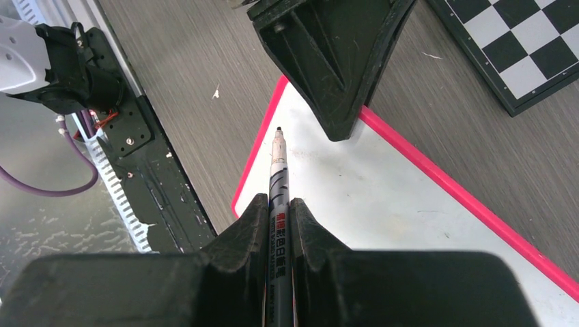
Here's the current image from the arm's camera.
**Work out how far the spot at column 568, row 128 is from the camera's viewpoint. Use centimeters. Answer in a sentence.**
It's roughly 34.5 cm from the lens.

**which is deeper the spot at column 478, row 41 or the spot at column 239, row 98
Answer in a sentence.**
It would be the spot at column 239, row 98.

**Which one is closer up, the spot at column 536, row 174 or the spot at column 401, row 23? Answer in a sentence.**
The spot at column 401, row 23 is closer to the camera.

